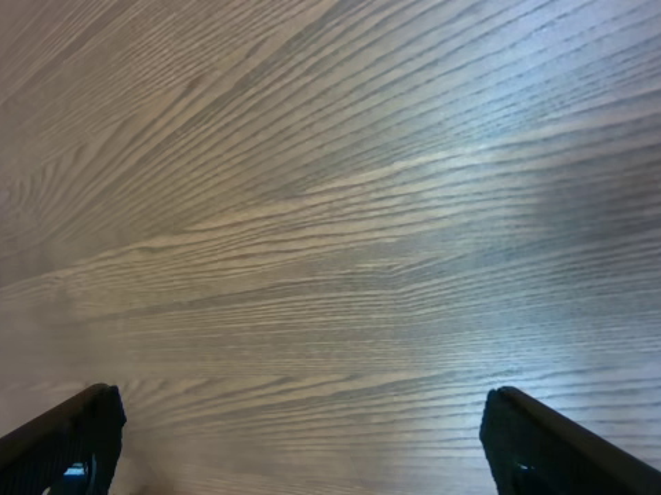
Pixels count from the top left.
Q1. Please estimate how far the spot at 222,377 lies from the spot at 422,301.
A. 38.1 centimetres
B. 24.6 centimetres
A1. B

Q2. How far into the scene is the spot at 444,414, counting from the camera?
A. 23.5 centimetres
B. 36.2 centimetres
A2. B

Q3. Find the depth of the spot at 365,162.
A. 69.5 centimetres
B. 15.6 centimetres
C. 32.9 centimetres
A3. C

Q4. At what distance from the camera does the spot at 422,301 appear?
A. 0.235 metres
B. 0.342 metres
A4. B

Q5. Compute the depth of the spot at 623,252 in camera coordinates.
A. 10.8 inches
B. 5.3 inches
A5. A

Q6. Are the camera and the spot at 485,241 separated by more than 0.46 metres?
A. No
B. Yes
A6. A

